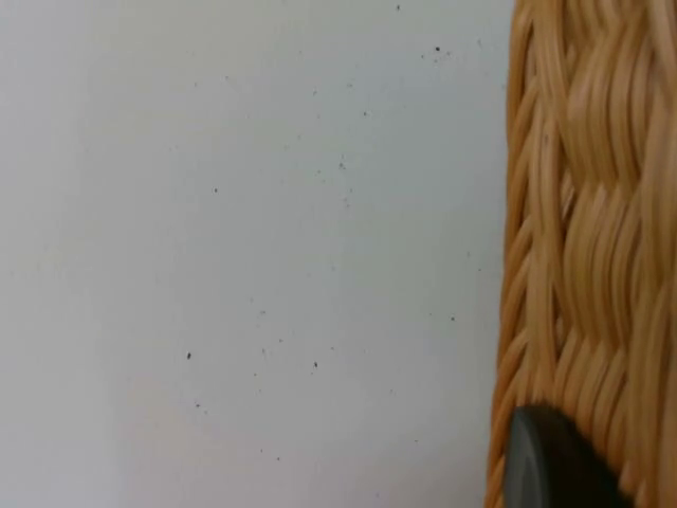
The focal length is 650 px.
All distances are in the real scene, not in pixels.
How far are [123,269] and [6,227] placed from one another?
0.03m

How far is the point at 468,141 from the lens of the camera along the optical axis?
0.675ft

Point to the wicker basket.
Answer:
(592, 234)

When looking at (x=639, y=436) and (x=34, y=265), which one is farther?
(x=34, y=265)

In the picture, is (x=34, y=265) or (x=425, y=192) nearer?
(x=34, y=265)

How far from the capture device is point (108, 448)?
17.4cm

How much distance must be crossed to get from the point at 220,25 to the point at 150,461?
119mm

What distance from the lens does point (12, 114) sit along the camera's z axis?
0.507 feet

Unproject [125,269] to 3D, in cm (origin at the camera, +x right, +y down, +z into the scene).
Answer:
(-5.6, 0.1, 16.9)

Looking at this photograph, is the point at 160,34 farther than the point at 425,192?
No

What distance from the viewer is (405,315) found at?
20.5cm

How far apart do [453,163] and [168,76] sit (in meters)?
0.09

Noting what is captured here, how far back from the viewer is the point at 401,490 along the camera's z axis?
0.21 metres

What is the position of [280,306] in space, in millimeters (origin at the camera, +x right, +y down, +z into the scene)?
(-18, 12, 188)

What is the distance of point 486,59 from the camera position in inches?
8.05

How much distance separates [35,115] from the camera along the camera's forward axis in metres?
0.16

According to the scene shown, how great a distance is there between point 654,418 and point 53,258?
13.7 centimetres

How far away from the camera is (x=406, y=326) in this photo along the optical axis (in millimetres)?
206
